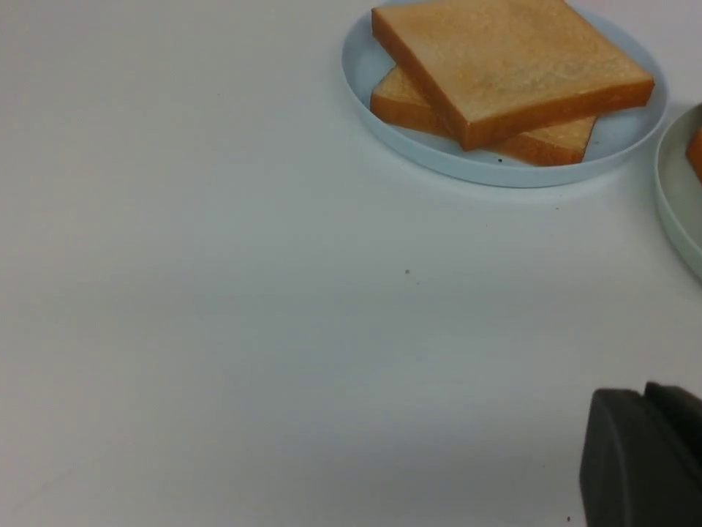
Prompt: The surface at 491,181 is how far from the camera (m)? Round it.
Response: Around 0.33 meters.

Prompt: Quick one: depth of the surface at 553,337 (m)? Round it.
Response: Around 0.27 meters.

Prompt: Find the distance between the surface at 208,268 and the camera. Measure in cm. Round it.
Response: Around 29 centimeters.

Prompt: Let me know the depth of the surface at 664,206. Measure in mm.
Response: Around 306 millimeters.

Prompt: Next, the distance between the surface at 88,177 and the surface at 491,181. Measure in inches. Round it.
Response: Around 8 inches.

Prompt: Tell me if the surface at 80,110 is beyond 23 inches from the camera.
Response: Nope.

